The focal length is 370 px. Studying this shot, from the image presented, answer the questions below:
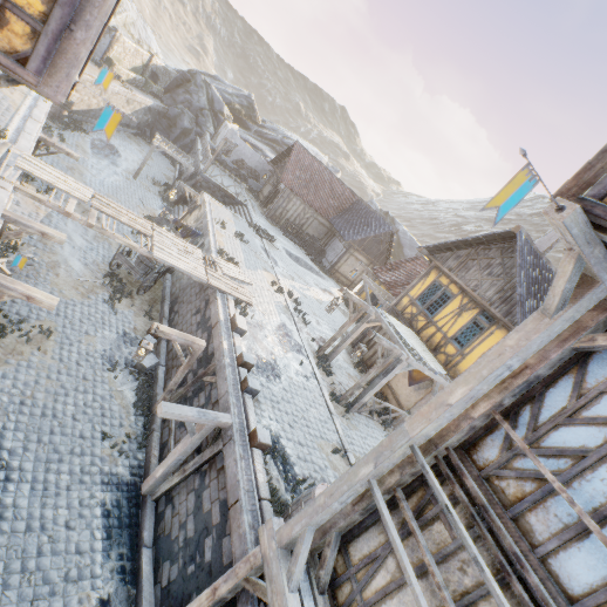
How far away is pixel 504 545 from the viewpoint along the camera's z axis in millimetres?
4523

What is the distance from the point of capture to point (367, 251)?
29784mm

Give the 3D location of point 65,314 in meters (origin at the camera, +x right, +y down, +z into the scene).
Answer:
(-8.01, 0.37, 12.35)

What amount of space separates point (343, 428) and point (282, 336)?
419 centimetres

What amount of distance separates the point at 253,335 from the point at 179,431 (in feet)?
13.2

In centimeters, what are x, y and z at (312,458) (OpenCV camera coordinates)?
(22, 414, 1002)

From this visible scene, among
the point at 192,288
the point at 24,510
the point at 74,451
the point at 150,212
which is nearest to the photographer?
the point at 24,510

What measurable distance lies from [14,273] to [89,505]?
8.18m

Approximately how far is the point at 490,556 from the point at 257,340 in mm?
9399

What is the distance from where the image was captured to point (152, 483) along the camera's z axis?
9038 mm

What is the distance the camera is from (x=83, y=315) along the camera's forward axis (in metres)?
12.9

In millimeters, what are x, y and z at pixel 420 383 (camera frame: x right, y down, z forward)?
(4856, 3360, 15847)

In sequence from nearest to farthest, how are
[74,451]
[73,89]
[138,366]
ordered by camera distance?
[73,89], [74,451], [138,366]

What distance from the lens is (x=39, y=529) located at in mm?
7492

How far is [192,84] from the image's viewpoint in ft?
127

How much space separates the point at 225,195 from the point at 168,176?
778 centimetres

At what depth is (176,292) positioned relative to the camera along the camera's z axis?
1676 cm

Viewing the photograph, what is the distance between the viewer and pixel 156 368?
43.4ft

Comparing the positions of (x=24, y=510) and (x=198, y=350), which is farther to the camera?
(x=198, y=350)

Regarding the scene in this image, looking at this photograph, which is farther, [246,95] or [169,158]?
[246,95]

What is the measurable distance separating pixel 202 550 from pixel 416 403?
1043cm

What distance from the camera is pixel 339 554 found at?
6084 mm
